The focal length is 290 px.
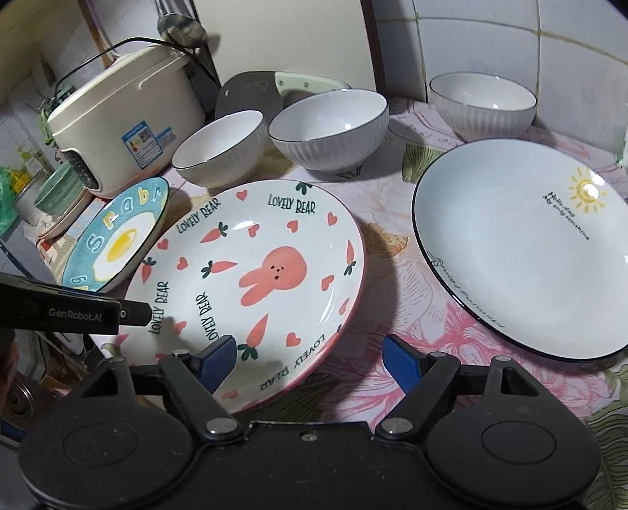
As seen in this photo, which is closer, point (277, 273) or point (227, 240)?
point (277, 273)

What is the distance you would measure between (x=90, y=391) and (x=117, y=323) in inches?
3.94

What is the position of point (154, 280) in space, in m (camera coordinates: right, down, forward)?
(-0.141, 0.021, 0.236)

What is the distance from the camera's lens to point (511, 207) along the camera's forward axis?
196 millimetres

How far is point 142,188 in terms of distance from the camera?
0.363 meters

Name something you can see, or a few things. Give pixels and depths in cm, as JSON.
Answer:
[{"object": "white sun plate", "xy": [524, 252], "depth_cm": 17.4}, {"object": "white cutting board", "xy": [289, 33], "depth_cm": 30.4}, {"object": "cleaver", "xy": [253, 92], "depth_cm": 38.3}]

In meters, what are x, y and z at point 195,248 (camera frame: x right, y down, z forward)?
(-0.109, -0.007, 0.258)

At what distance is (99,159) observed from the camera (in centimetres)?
33.9

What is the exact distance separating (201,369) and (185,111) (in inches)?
18.31

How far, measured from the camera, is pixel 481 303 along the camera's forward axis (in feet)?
0.497

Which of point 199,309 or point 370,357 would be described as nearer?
point 370,357

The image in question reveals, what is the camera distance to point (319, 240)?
0.218 meters

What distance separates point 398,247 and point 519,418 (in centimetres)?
16.8

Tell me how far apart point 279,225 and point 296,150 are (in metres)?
0.067

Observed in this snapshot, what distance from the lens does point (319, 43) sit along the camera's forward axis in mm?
297

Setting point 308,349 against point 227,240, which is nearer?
point 308,349

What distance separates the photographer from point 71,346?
125.0cm

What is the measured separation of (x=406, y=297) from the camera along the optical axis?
0.185m
